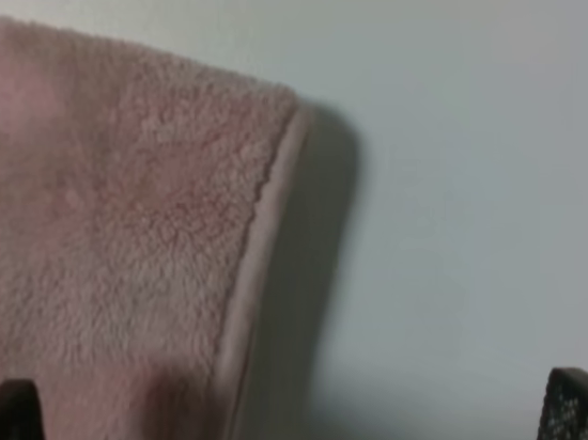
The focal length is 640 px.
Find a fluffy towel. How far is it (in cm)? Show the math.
Location: (108, 176)
Opposite edges: (44, 415), (120, 41)
Apparent span = √((120 - 44)² + (415 - 41)²) = 382 px
Actual span ≈ 8.9 cm
Depth = focal length · actual span / apparent span = 640 · 8.9 / 382 = 14.9 cm
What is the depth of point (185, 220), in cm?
14.0
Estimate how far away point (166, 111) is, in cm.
14.2
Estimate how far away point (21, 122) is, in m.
0.150
